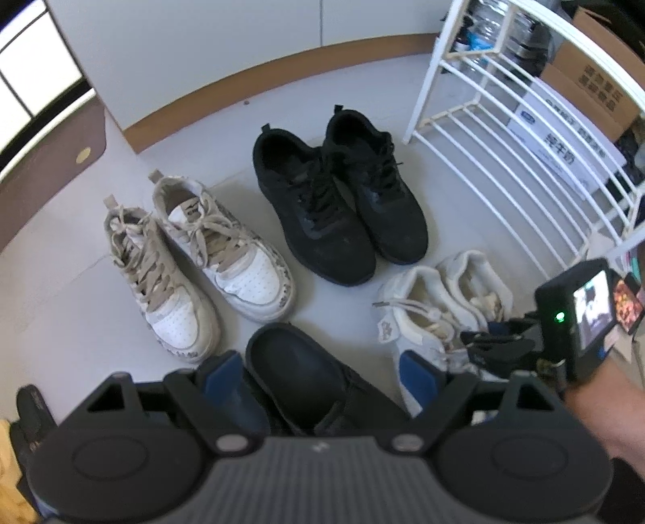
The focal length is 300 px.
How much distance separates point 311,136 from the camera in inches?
21.75

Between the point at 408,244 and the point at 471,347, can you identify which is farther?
the point at 408,244

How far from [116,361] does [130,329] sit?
64 mm

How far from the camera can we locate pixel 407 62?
0.666 meters

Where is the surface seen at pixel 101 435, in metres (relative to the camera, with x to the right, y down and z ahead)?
(-0.055, 0.038, 0.052)

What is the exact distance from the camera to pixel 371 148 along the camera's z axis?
0.472 meters

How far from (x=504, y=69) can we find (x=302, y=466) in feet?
2.106

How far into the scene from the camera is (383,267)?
458 mm

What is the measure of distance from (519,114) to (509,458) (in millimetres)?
781

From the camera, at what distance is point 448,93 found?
622 millimetres

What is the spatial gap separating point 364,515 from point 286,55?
73.7cm

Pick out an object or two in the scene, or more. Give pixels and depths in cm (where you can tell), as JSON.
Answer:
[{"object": "black sandal", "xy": [298, 367], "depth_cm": 38.8}, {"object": "black sneakers", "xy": [339, 202], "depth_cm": 41.3}, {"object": "white sneakers", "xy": [194, 258]}, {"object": "brown baseboard", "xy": [262, 89], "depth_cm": 59.3}]

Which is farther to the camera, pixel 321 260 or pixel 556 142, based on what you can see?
pixel 556 142

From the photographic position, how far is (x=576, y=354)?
0.143m

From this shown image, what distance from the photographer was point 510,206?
50.4 cm

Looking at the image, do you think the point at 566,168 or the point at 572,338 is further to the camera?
the point at 566,168

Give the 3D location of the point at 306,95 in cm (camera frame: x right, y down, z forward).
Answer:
(-3.6, -44.2, 60.0)

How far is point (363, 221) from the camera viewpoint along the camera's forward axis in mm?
447
